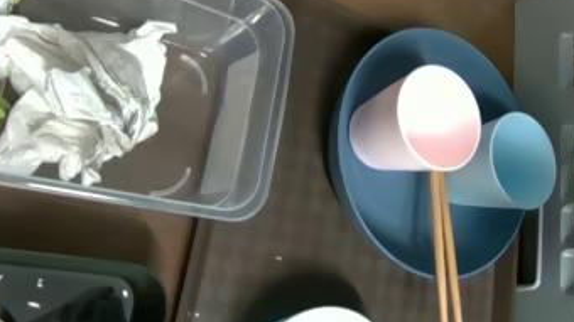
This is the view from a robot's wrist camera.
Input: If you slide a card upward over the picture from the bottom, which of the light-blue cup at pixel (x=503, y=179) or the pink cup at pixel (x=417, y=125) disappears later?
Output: The pink cup.
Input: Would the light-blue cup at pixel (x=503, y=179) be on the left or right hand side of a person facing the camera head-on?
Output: Left.
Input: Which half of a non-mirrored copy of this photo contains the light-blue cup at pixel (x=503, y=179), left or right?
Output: Right.
